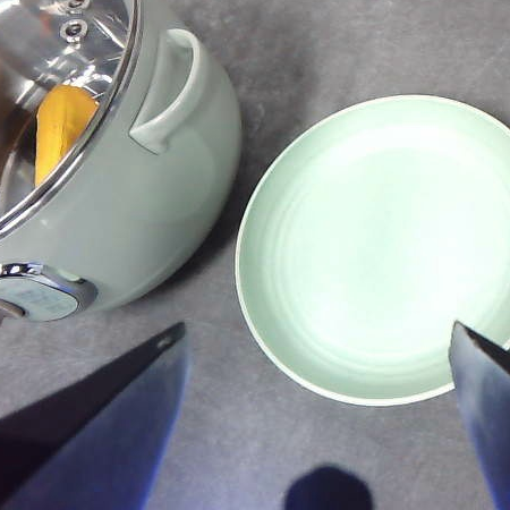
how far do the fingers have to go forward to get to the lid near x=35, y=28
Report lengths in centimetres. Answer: 30.0 centimetres.
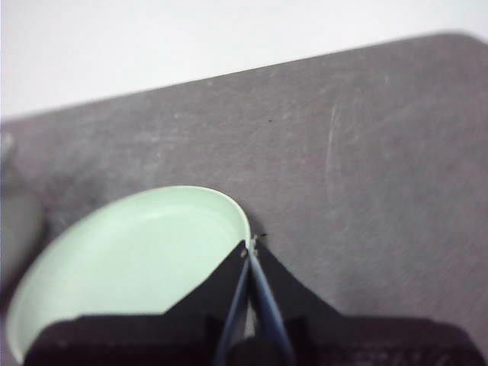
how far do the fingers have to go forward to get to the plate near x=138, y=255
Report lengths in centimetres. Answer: 16.1 centimetres.
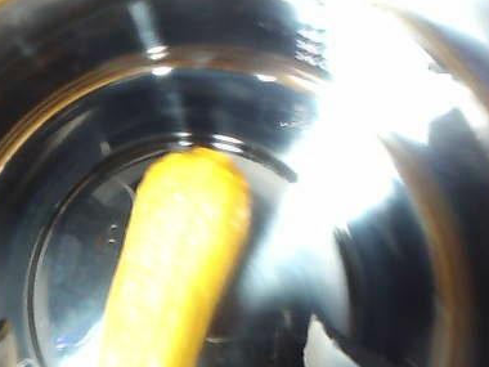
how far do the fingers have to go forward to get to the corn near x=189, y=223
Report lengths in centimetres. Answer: 6.0 centimetres.
